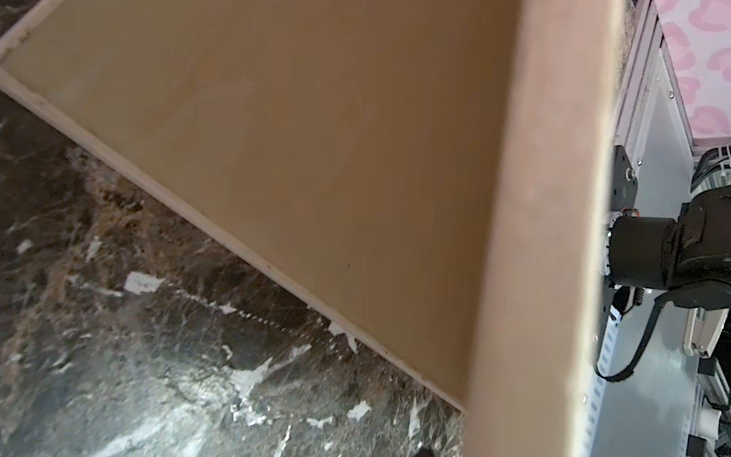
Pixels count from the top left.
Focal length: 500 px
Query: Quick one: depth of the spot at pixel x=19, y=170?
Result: around 167 mm
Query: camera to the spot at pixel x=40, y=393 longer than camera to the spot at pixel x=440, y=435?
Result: no
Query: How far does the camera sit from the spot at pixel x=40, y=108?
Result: around 162 mm
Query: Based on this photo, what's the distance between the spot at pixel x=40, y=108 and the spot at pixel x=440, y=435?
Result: around 247 mm
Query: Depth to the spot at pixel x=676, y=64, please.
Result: around 607 mm
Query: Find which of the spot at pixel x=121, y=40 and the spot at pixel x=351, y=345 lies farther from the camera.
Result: the spot at pixel x=351, y=345
